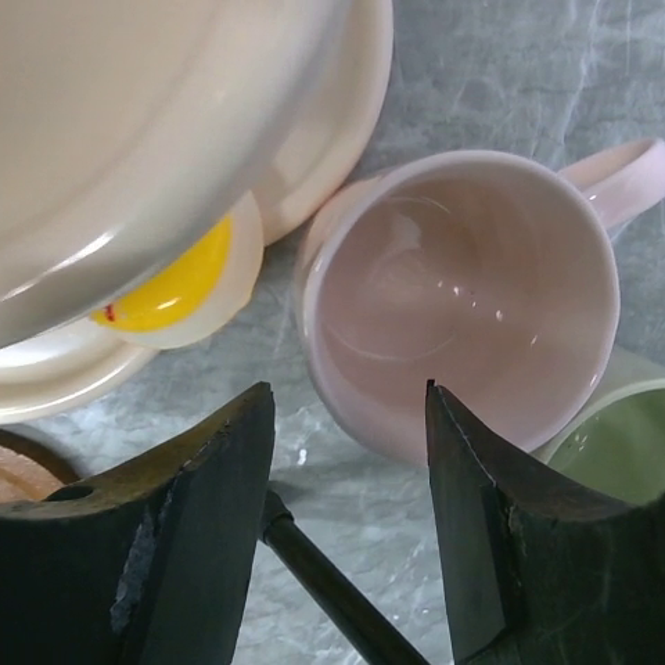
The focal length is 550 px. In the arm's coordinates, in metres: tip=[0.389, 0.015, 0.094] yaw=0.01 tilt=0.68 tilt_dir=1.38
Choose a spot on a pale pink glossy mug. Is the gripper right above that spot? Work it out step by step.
Pale pink glossy mug: at (457, 269)
Spot straight below the gripper: (348, 397)
Offset right in the image: about 0.051 m
Offset up in the image: about 0.026 m
Image right, in the arm's axes = (cos(yaw), sin(yaw)) = (cos(0.01), sin(0.01)) = (1.000, 0.010)
Image up, in the arm's axes = (-sin(yaw), cos(yaw)) = (-0.010, 1.000)
Move = offset right * image right + offset up * image up = 0.051 * (1.000, 0.010) + 0.026 * (-0.010, 1.000) = (0.051, 0.027) m
Goal = tip + move = (0.389, 0.015) + (0.051, 0.027) = (0.440, 0.042) m
Length of the move = sqrt(0.051^2 + 0.027^2) = 0.058 m
Lined up (within 0.02 m)? 0.058 >= 0.02, so no
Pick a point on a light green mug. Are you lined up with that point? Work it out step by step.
Light green mug: at (654, 432)
Spot straight below the gripper: (348, 397)
Offset right in the image: about 0.140 m
Offset up in the image: about -0.044 m
Image right, in the arm's axes = (cos(yaw), sin(yaw)) = (cos(0.01), sin(0.01)) = (1.000, 0.010)
Image up, in the arm's axes = (-sin(yaw), cos(yaw)) = (-0.010, 1.000)
Move = offset right * image right + offset up * image up = 0.140 * (1.000, 0.010) + (-0.044) * (-0.010, 1.000) = (0.140, -0.043) m
Goal = tip + move = (0.389, 0.015) + (0.140, -0.043) = (0.529, -0.028) m
Length of the move = sqrt(0.140^2 + (-0.043)^2) = 0.146 m
Lined up (within 0.02 m)? 0.146 >= 0.02, so no
